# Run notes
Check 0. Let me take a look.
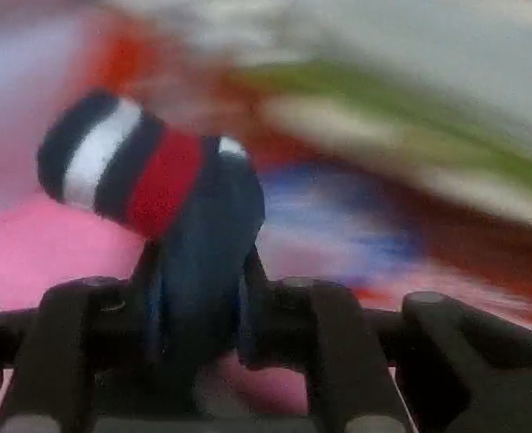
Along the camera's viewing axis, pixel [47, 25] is 33.5 cm out.
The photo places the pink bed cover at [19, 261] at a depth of 28.8 cm.
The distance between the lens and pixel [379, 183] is 35.0 cm.
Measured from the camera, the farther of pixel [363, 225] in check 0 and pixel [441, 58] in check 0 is pixel [363, 225] in check 0.
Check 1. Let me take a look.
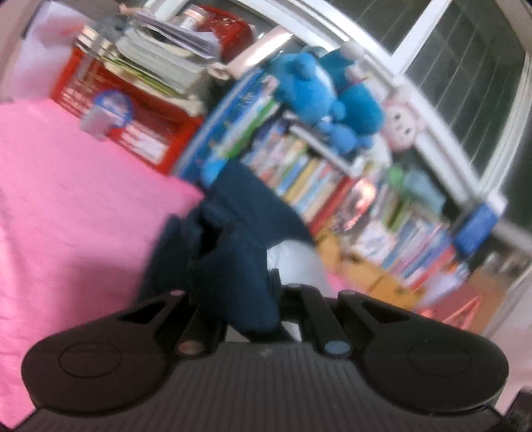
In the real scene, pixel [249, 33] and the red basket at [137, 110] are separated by 27.3 cm, point to point.
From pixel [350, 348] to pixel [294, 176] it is 53.3 cm.
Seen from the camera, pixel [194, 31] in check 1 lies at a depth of 34.6 cm.
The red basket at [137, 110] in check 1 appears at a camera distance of 40.9 cm.
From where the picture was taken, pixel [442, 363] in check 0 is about 7.7 cm away.
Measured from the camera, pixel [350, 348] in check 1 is 5.8 cm away.
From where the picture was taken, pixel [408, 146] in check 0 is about 26.5 cm away.
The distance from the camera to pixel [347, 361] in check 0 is 7.8 cm.
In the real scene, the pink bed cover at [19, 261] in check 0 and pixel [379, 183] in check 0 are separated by 20.9 cm, point to point.
